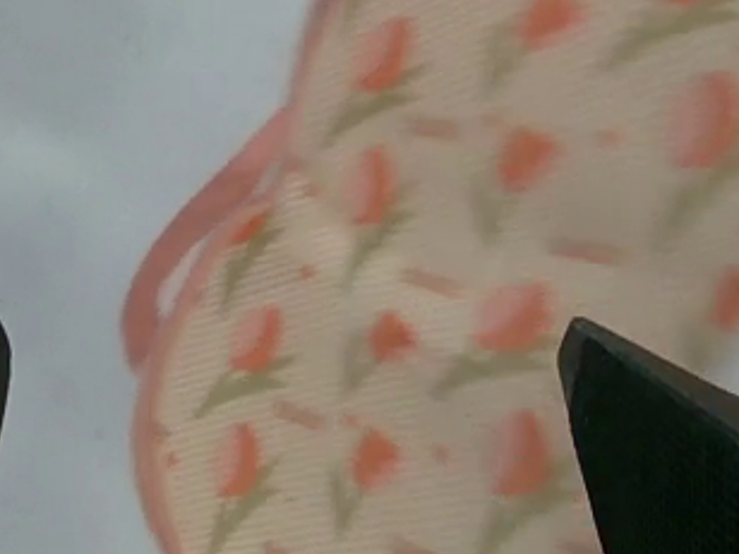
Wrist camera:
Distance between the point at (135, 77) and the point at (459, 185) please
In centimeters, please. My estimate is 19.6 centimeters.
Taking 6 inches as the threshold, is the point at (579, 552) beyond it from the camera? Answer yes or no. yes
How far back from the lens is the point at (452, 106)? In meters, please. Around 0.322 meters.
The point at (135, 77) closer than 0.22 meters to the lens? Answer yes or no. no
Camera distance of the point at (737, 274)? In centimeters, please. Around 29.4 centimeters.
